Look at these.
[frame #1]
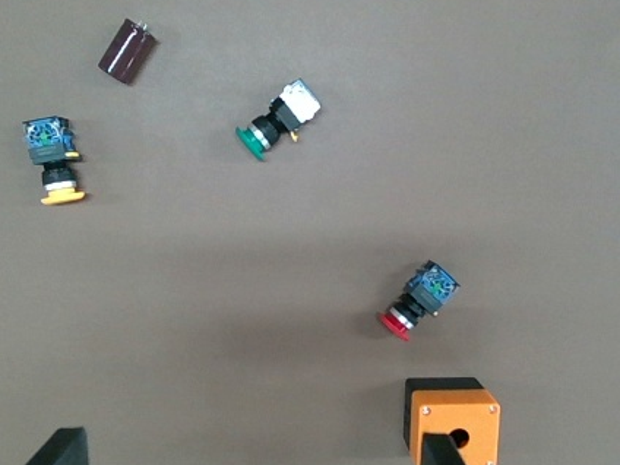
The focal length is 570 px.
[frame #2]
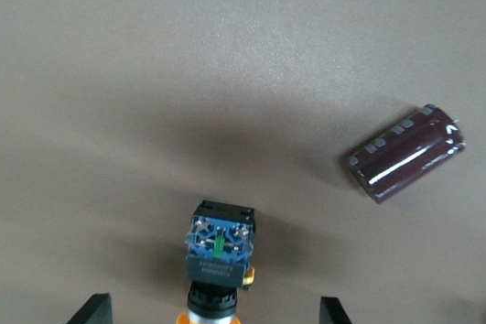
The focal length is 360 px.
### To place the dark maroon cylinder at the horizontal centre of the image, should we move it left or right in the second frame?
left

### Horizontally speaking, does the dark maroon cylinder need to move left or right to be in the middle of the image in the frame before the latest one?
right

